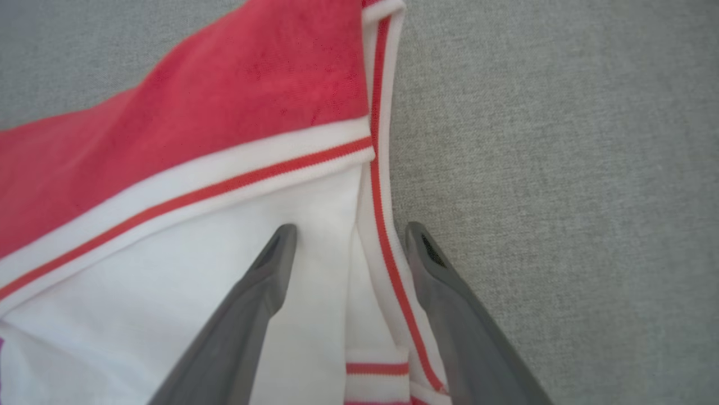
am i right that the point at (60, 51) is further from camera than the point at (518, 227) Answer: yes
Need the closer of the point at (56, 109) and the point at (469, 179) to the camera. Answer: the point at (469, 179)
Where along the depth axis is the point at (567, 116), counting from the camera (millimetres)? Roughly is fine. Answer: approx. 106 millimeters
